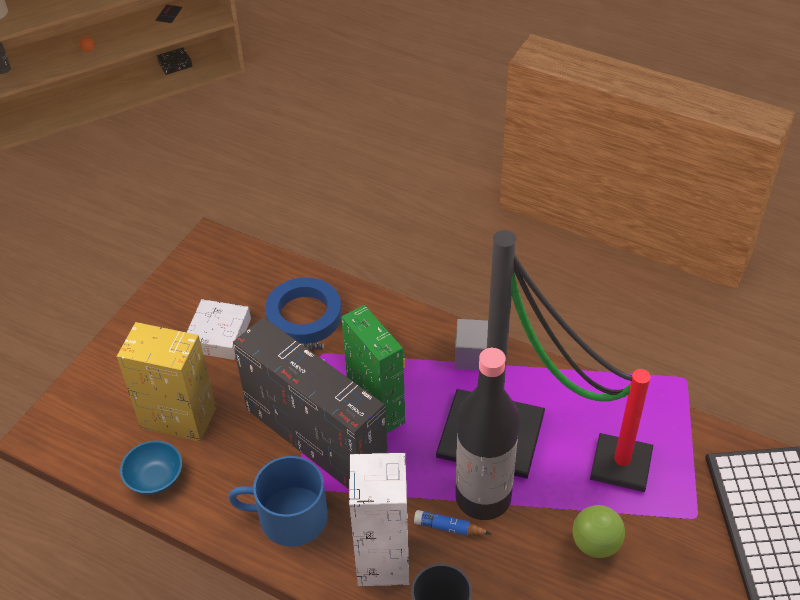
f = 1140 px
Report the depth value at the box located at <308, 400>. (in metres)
1.47 m
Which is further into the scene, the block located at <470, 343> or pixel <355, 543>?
the block located at <470, 343>
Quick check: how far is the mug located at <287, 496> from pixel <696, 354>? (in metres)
1.52 m
